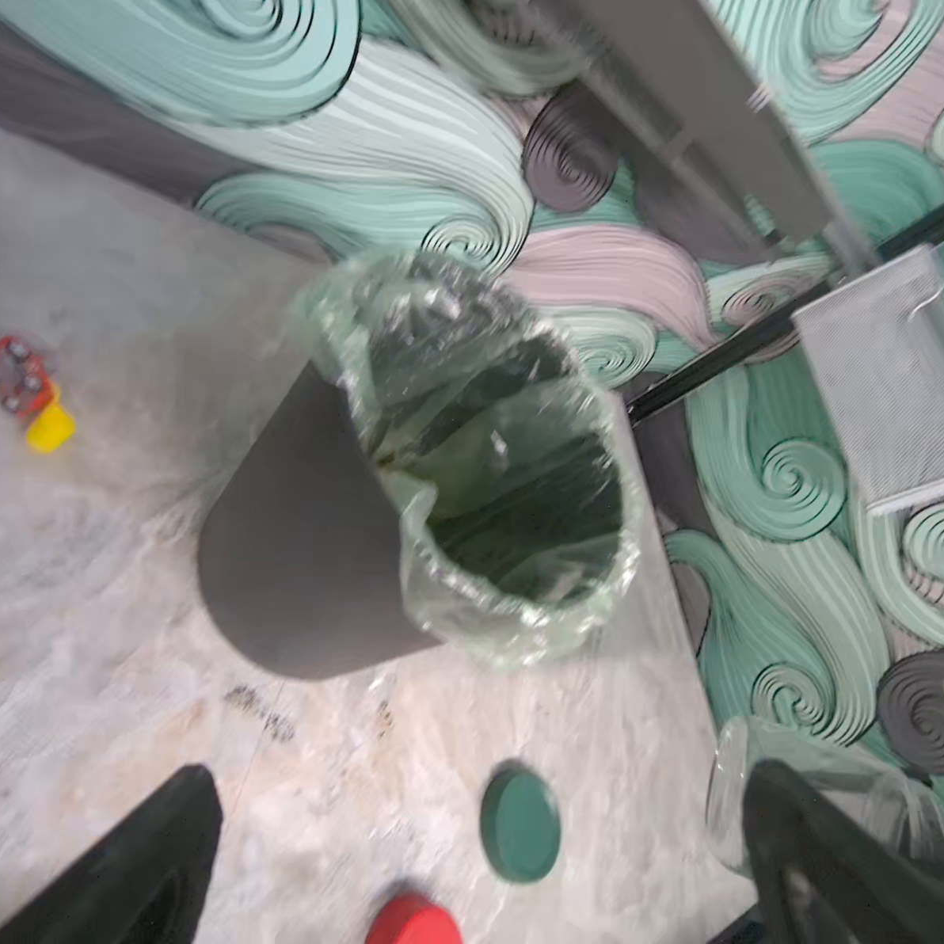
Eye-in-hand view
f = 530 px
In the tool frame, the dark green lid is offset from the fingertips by 1 in to the right, 15 in down and 9 in forward.
